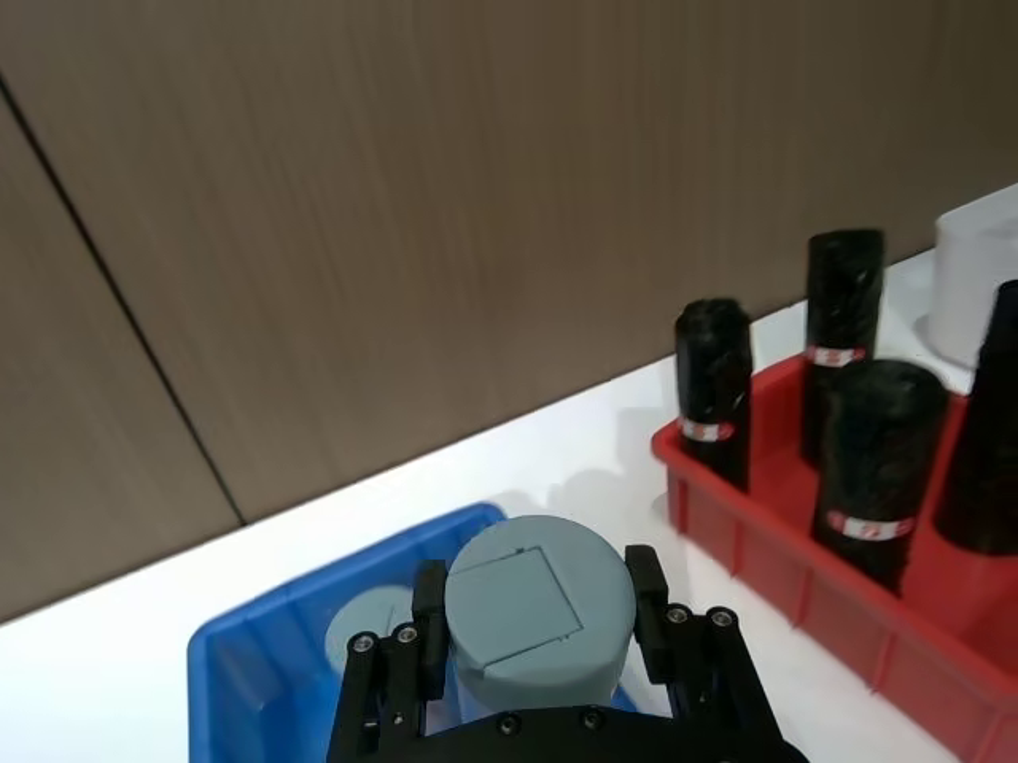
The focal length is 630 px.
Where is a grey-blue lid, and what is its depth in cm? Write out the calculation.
Location: (538, 588)
Opposite edges: (448, 617), (634, 605)
Span in the image = √((634 − 448)² + (617 − 605)²) = 186 px
Physical span ≈ 4.8 cm
Distance from the camera = focal length × physical span ÷ span in the image = 630 × 4.8 ÷ 186 = 16.3 cm
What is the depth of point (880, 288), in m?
0.386
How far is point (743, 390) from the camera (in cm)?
35.0
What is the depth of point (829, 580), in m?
0.300
